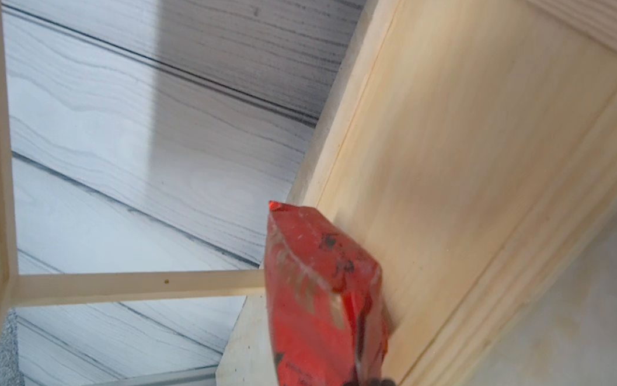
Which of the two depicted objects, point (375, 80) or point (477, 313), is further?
point (375, 80)

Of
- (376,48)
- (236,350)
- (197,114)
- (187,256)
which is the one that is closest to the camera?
(376,48)

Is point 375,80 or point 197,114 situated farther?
point 197,114

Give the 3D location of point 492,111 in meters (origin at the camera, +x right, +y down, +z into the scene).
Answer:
(0.078, -0.031, 0.152)

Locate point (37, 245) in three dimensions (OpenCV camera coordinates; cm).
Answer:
(-26.7, 4.7, 44.7)

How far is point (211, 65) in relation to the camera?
340 mm

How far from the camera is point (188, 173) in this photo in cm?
41.6

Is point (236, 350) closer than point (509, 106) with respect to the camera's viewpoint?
No

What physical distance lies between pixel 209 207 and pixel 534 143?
0.372 metres

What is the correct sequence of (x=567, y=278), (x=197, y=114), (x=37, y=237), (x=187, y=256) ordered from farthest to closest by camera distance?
(x=187, y=256), (x=37, y=237), (x=197, y=114), (x=567, y=278)

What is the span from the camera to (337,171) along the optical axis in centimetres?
27.9

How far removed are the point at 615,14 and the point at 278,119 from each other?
0.308 meters

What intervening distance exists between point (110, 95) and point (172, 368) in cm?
46.1

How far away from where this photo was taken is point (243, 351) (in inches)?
20.84

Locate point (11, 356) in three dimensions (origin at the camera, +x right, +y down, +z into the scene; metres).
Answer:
(-0.361, 0.186, 0.565)

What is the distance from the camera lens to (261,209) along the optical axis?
0.468 meters

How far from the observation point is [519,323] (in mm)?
159

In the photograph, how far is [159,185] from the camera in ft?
1.378

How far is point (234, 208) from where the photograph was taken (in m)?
0.460

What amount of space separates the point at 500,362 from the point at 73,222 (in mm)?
414

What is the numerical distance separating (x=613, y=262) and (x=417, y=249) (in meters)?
0.086

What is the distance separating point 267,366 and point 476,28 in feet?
1.268

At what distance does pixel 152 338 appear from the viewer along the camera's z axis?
1.983ft
